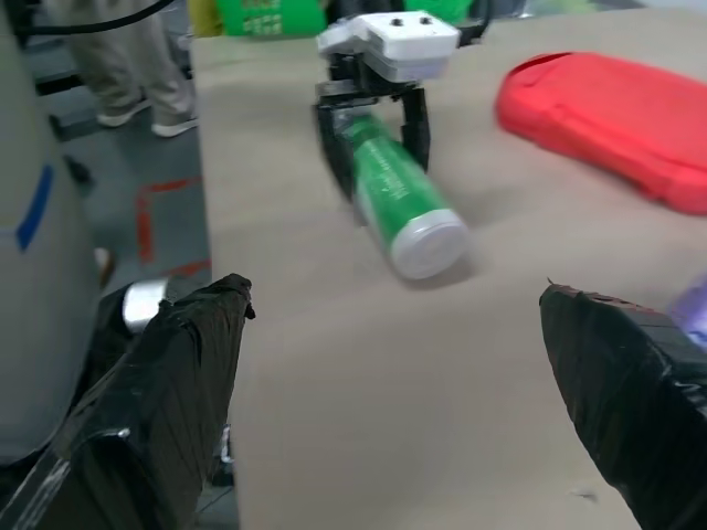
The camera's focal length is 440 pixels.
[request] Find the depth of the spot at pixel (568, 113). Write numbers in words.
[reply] thirty-eight centimetres
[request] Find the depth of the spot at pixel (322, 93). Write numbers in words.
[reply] twenty-nine centimetres
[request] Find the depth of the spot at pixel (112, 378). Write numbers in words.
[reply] six centimetres
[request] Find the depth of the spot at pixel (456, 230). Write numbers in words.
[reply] twenty-six centimetres
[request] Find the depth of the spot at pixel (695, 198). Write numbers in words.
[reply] thirty-three centimetres
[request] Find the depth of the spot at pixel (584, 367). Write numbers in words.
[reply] eight centimetres
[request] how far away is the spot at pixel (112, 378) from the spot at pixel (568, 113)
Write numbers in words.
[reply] forty-two centimetres
